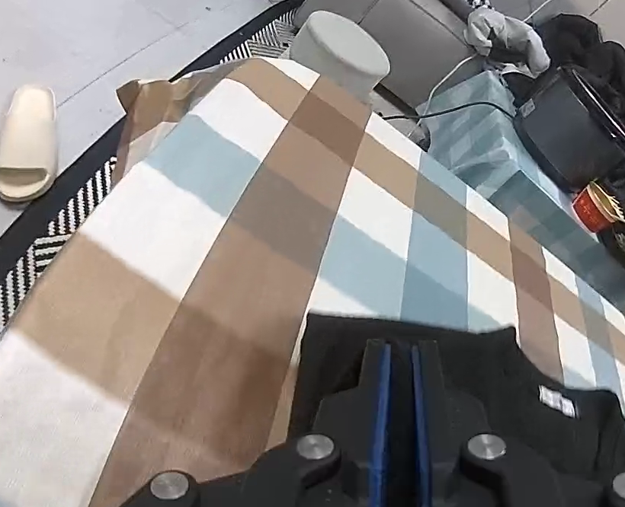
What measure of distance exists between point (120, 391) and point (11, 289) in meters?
0.556

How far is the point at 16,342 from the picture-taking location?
0.552 ft

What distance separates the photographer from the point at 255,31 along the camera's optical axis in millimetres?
1371

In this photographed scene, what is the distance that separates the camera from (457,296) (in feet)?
1.196

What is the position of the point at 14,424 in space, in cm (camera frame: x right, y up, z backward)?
(-11.9, -6.5, -15.0)

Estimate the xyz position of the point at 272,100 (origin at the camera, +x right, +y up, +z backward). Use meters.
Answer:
(-0.035, 0.120, -0.366)

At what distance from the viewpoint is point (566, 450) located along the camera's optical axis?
303 mm

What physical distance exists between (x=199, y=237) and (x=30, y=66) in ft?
2.858

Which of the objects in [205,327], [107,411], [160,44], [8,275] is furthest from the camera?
[160,44]

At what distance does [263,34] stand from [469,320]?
130.3 cm

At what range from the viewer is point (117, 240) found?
0.733 feet

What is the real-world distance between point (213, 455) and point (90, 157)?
2.517 ft

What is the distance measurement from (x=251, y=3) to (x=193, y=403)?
1585 mm

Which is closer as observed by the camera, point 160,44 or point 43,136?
point 43,136

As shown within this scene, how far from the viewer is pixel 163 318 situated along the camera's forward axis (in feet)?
0.710

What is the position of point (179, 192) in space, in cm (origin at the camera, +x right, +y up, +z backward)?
(-7.7, 3.4, -26.3)

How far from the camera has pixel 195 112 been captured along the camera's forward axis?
30.9 centimetres

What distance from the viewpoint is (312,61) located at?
114.2 centimetres

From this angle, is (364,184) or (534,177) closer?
(364,184)

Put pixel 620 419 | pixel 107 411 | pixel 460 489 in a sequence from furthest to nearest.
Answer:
pixel 620 419, pixel 107 411, pixel 460 489

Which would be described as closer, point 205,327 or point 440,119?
point 205,327

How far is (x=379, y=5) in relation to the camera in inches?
50.40

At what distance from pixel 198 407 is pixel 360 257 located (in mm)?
164
